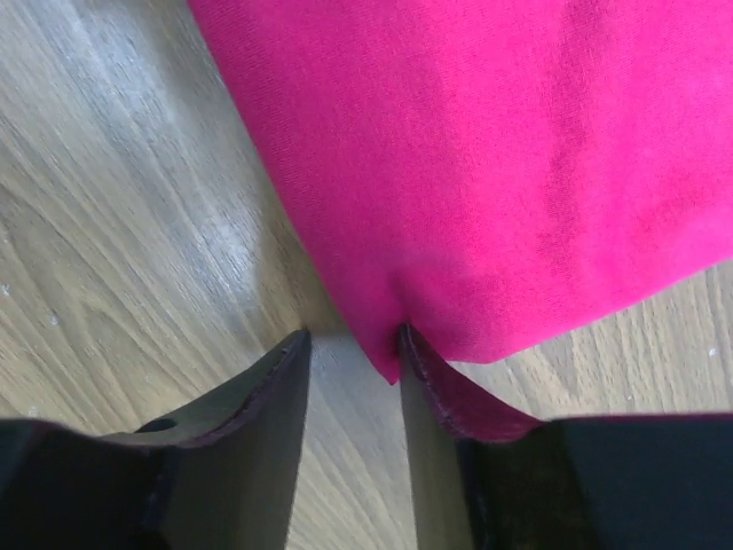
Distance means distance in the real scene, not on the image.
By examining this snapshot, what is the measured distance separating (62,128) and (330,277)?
84 millimetres

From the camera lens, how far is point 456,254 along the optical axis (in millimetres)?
139

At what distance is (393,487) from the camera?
0.587ft

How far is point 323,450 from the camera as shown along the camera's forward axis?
16.9 centimetres

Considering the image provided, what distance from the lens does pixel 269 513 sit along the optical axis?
0.091 meters

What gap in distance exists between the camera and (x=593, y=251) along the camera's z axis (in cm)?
14.2

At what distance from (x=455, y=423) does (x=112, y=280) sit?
0.381 feet

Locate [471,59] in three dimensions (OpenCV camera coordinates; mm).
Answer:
(27, -58, 119)

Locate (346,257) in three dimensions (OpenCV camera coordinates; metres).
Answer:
(-0.007, -0.006, 0.138)

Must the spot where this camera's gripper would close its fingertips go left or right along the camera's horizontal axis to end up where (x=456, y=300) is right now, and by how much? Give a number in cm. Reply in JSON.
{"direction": "right", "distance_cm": 3.3}

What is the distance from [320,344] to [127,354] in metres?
0.063

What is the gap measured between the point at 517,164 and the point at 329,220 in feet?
0.187

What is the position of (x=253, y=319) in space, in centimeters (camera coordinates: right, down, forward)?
(-3.7, 1.3, 14.7)

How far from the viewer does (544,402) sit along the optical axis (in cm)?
17.0

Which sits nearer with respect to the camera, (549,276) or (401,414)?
(549,276)

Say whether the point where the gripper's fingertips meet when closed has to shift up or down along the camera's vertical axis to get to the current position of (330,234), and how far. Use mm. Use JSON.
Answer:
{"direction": "up", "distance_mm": 32}

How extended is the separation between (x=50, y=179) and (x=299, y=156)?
7.0 centimetres

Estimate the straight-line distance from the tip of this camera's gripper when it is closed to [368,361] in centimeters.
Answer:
1.3

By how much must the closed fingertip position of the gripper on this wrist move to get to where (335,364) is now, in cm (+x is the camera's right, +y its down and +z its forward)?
(-0.6, 1.1, 0.7)

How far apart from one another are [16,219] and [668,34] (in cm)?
18.8

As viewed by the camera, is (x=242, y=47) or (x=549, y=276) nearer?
(x=242, y=47)

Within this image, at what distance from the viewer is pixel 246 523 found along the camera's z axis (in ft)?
0.246

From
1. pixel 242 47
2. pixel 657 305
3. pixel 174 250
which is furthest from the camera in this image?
pixel 657 305

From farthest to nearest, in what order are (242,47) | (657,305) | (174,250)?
(657,305) → (174,250) → (242,47)

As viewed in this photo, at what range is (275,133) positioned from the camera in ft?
0.406

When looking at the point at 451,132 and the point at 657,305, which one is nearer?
the point at 451,132

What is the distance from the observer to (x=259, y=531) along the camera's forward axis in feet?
0.272
